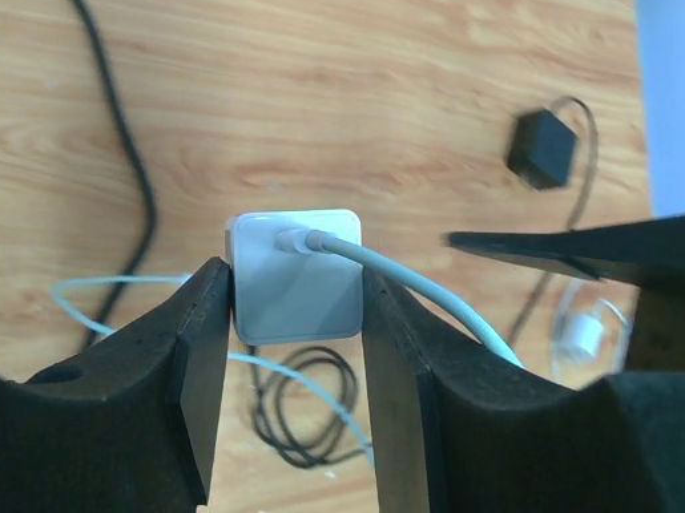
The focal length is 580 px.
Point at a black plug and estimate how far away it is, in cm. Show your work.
Position in the image: (540, 153)
Opposite edges: (533, 186), (551, 111)
Size in the image = √((551 - 533)² + (186 - 111)²) = 77 px
Real size ≈ 7.4 cm
Distance from the camera = focal length × real size / size in the image = 580 × 7.4 / 77 = 55.7 cm
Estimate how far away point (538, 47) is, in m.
0.608
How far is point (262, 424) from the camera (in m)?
0.401
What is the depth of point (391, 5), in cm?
50.4
